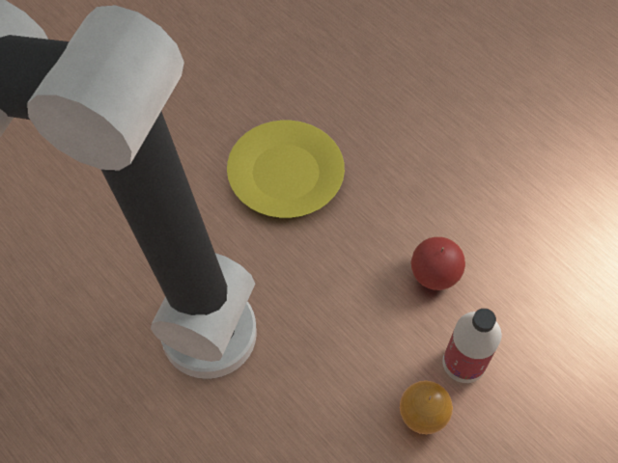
How much farther from the camera is the plate near x=285, y=169 than the bottle near x=472, y=345 (meters)? Round it.

0.3

How much farther from the camera is the spot at pixel x=292, y=122 than the spot at pixel x=144, y=386 (meters)? Round it.

0.2

How much farther from the camera is the spot at pixel x=454, y=144 than the spot at pixel x=104, y=55 (meters)? Round it.

0.7

how far away is the spot at pixel x=105, y=317 from the camera in this shot
Give it in meters. Round it.

1.3

Where along the depth axis is the spot at pixel x=287, y=177, counting from the camera (meters)? Round it.

1.5

